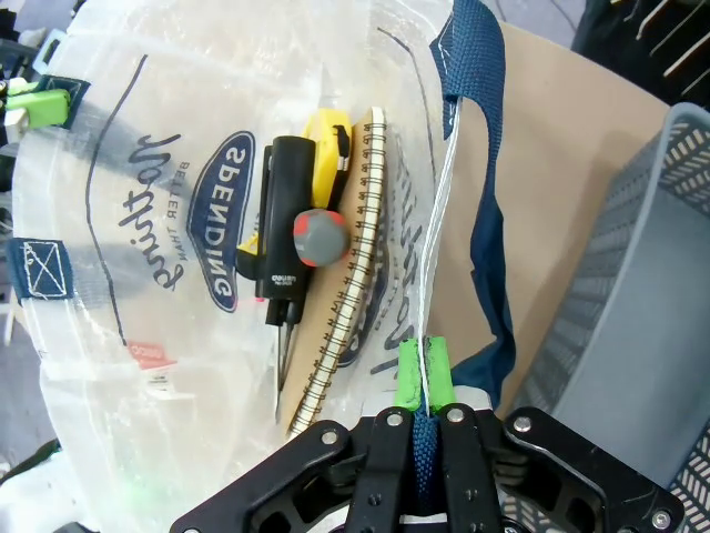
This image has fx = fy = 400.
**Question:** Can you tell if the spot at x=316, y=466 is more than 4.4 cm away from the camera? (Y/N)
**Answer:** Y

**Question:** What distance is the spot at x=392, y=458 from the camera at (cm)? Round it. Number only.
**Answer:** 9

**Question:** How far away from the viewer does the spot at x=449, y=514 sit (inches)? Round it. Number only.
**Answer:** 3

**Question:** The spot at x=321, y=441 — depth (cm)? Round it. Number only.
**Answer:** 10

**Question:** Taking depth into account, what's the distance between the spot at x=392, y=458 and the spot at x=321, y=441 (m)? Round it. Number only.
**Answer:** 0.02

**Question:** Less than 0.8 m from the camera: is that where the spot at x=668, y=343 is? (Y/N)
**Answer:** Y

